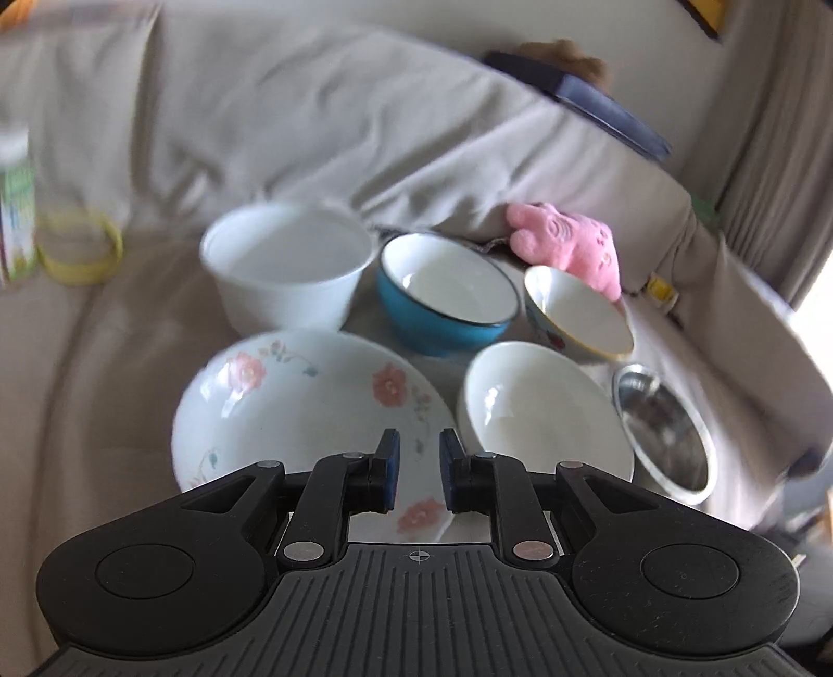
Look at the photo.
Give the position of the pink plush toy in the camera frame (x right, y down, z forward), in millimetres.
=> (263, -162, 595)
